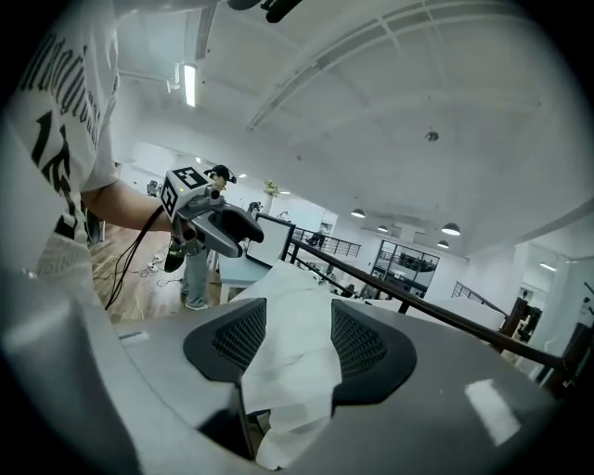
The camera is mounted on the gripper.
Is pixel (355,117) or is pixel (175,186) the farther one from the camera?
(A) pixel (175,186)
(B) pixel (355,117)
B

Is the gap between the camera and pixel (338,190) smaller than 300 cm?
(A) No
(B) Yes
A

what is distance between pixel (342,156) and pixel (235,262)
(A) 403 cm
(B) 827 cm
A

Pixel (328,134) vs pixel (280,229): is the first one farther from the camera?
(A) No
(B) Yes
B

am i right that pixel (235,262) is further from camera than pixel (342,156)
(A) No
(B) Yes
A

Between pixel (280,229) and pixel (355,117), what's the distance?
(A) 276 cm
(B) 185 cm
A

